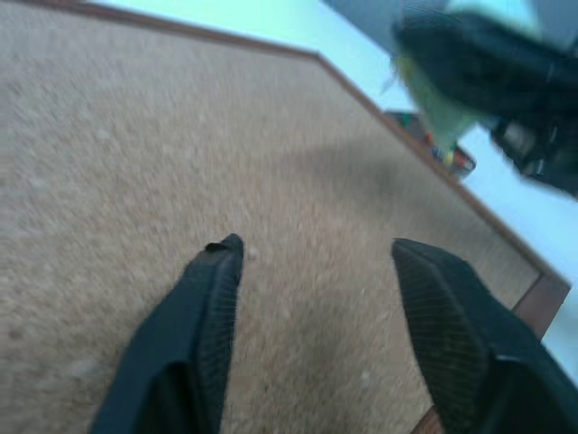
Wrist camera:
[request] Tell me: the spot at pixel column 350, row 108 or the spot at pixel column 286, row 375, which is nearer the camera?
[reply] The spot at pixel column 286, row 375 is closest.
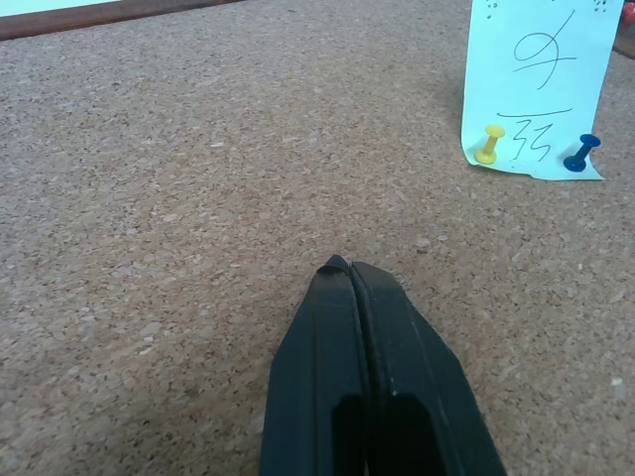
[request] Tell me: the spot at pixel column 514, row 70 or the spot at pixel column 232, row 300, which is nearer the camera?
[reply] The spot at pixel column 232, row 300 is closest.
